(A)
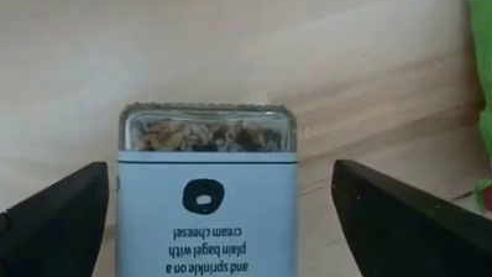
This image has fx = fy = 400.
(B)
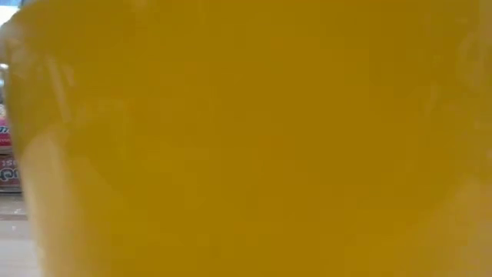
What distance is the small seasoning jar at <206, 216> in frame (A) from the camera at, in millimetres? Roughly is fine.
81 mm
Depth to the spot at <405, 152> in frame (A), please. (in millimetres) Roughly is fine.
142 mm
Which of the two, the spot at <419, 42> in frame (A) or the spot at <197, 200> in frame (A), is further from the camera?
the spot at <419, 42> in frame (A)
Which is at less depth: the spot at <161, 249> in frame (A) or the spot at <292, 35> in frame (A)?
the spot at <161, 249> in frame (A)
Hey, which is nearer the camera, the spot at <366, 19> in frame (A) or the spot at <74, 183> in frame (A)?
the spot at <74, 183> in frame (A)
